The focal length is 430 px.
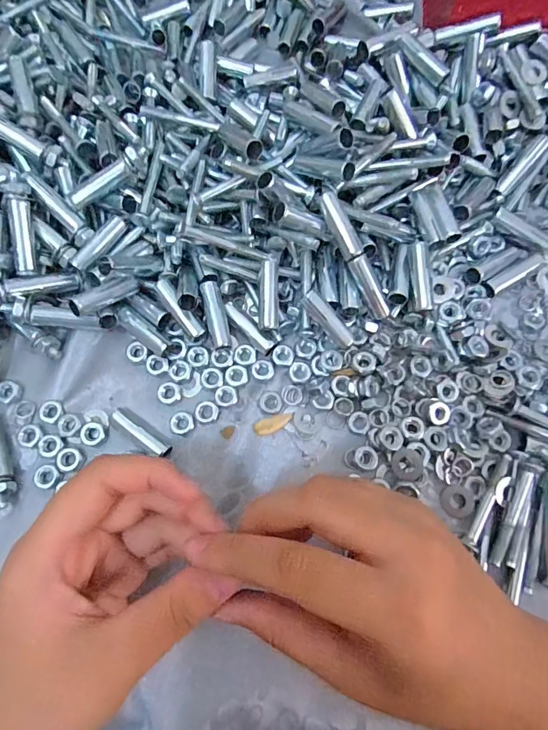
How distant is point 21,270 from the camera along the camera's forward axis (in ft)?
0.802

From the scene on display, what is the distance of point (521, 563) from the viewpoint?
219 millimetres

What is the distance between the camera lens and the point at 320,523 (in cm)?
15.3

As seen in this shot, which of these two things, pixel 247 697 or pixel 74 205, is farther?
pixel 74 205

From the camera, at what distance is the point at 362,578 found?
5.46 inches

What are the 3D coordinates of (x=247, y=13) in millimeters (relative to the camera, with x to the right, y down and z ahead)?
(-21, -274, 334)

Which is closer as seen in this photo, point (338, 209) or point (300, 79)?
point (338, 209)

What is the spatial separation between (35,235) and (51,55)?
144 mm

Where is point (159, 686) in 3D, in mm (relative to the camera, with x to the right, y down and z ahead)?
(-55, 155, 206)

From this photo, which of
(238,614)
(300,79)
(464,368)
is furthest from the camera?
(300,79)

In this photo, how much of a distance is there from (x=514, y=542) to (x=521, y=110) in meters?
0.264

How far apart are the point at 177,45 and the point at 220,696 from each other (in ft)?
1.395

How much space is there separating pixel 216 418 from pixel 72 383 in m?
0.089

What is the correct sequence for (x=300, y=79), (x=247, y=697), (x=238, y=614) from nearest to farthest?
1. (x=238, y=614)
2. (x=247, y=697)
3. (x=300, y=79)

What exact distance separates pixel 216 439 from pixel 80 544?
0.093m

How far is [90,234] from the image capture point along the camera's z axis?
9.90 inches

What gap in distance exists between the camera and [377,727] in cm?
20.6

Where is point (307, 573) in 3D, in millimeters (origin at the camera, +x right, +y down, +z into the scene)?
(11, 68, 140)

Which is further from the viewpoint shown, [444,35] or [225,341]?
[444,35]

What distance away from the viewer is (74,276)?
0.868ft

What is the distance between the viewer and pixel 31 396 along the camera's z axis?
253 millimetres

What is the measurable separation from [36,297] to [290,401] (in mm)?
162

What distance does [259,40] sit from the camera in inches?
13.22
